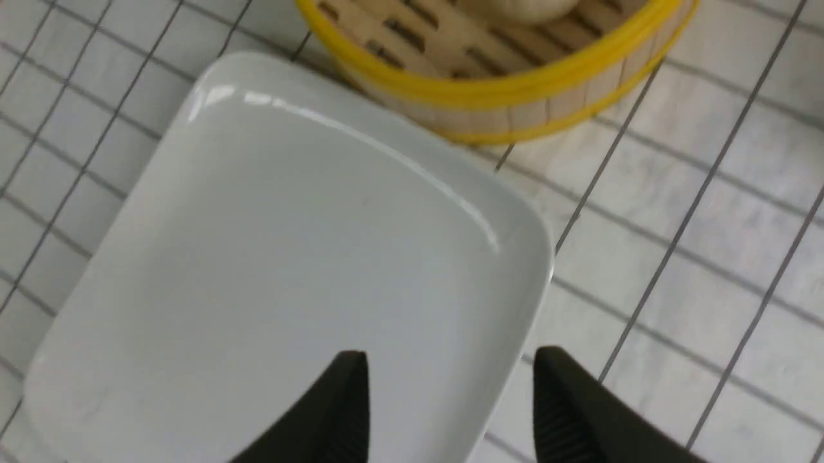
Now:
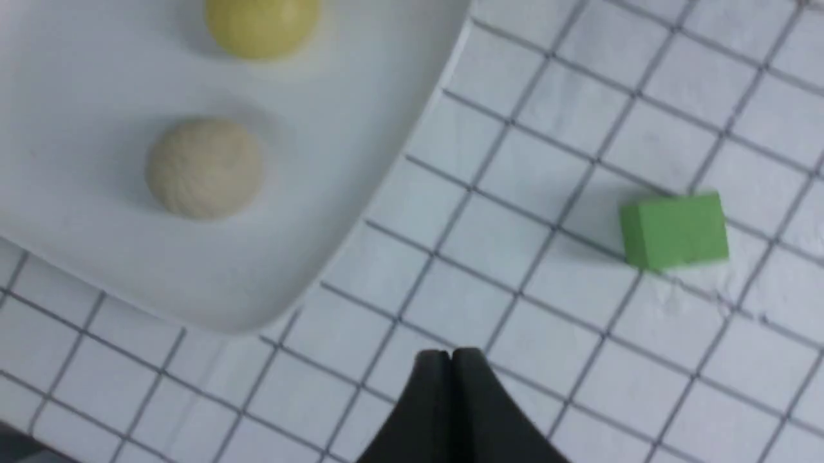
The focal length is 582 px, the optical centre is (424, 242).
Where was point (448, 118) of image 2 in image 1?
hidden
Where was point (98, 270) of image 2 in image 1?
out of view
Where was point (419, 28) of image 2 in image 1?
[499, 296]
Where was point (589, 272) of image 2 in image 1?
out of view
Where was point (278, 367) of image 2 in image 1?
out of view
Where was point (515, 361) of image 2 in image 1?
out of view
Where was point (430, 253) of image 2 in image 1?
out of view
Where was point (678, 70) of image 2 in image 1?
[772, 346]
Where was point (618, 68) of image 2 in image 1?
[706, 341]
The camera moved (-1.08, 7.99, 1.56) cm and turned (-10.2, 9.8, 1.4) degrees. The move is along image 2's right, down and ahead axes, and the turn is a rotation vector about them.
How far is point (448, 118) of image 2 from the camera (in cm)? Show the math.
Match in image 1: hidden, so can't triangulate
Estimated depth ≈ 30.2 cm
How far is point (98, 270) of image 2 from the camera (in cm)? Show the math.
Match in image 1: out of view, so can't triangulate
Estimated depth ≈ 29.9 cm
